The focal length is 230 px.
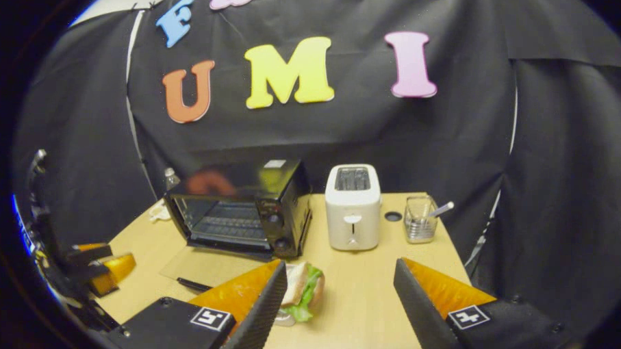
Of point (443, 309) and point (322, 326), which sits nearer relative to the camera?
point (443, 309)

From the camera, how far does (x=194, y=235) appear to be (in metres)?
0.54

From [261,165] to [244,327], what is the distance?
22.63 inches

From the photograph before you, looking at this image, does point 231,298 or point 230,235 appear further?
point 230,235

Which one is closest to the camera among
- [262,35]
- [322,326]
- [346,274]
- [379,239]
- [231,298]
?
[231,298]

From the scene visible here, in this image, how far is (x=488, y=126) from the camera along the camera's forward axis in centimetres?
63.7

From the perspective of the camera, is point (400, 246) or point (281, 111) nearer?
point (400, 246)

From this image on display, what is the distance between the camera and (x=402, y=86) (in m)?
0.68

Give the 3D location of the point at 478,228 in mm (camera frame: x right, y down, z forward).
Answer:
(781, 288, 787)

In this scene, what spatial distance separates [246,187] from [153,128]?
949mm

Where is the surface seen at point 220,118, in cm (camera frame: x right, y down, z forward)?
(-40.0, -27.5, 88.3)

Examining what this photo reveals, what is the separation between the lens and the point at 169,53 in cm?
80.5

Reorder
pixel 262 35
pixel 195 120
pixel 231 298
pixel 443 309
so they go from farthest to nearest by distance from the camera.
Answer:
1. pixel 195 120
2. pixel 262 35
3. pixel 231 298
4. pixel 443 309

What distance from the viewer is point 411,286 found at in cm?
9.4

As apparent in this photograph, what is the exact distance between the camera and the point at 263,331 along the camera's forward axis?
0.266ft

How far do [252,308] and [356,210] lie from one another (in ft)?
1.27

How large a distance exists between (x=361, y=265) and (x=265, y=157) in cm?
61.3

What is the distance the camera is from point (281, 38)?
727 mm

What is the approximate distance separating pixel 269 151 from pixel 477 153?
0.84 m

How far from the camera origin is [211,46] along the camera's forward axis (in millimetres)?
775

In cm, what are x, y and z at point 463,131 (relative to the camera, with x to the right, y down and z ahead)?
(57.6, -19.3, 67.5)

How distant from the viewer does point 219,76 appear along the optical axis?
824 millimetres

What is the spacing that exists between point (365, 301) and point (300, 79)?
816mm
